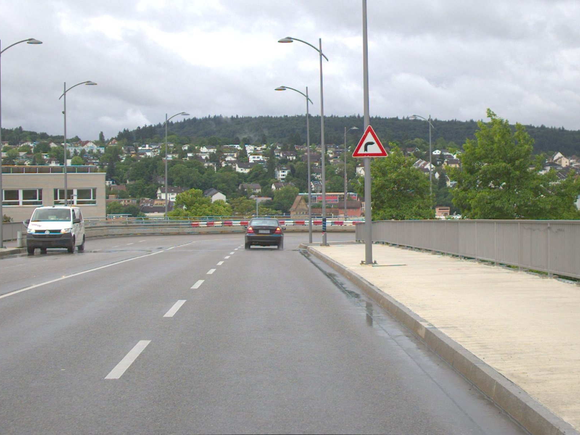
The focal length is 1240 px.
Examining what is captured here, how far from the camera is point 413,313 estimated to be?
51.5 feet

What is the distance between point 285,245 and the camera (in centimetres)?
5421

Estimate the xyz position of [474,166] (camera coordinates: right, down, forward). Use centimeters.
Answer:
(811, -224, 5455)

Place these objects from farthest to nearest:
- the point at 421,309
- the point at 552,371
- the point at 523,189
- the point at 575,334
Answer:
the point at 523,189
the point at 421,309
the point at 575,334
the point at 552,371

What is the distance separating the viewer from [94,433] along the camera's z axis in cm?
800

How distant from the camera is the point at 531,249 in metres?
23.4

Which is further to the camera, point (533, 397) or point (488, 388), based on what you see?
point (488, 388)

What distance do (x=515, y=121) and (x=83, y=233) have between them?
1880cm

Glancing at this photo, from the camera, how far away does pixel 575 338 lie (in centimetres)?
1202

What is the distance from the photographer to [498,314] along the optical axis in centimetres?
1470

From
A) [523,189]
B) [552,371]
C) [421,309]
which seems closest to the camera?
[552,371]

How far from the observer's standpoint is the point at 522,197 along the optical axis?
173ft

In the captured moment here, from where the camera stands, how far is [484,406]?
9.01 metres

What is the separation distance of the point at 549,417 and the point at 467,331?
5.11 metres

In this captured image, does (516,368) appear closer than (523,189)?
Yes

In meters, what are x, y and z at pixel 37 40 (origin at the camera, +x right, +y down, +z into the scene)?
(-10.47, -7.29, 51.43)

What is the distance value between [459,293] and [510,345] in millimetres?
6673

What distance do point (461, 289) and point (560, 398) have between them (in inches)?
417

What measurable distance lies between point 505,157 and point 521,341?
42167 millimetres

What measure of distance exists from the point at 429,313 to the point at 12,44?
130ft

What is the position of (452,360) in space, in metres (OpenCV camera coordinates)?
(1.58, 1.38, 12.05)

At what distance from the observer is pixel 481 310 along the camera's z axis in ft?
50.0

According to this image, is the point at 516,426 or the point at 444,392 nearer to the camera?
the point at 516,426
